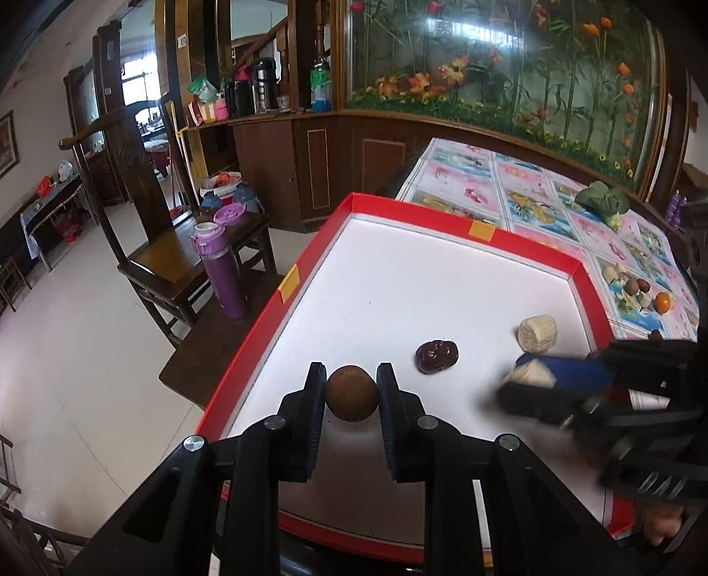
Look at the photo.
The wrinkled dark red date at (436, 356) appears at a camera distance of 147 mm.
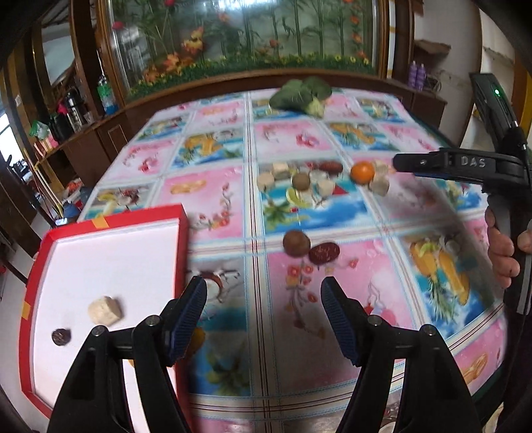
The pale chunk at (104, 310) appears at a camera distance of 129 mm.
